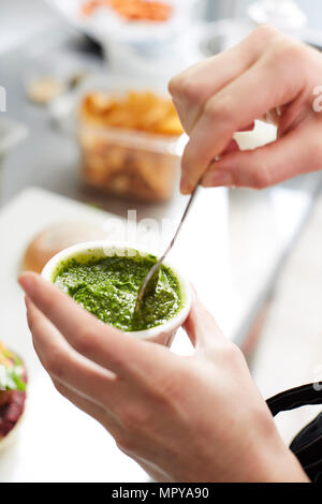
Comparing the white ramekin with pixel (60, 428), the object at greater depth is pixel (60, 428).
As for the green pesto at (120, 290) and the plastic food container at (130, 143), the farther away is the plastic food container.
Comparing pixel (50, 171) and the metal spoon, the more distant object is pixel (50, 171).
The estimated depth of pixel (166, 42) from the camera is 43.8 inches.
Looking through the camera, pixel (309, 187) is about 38.5 inches away.
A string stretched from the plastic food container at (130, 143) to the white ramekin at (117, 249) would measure 14.4 inches.
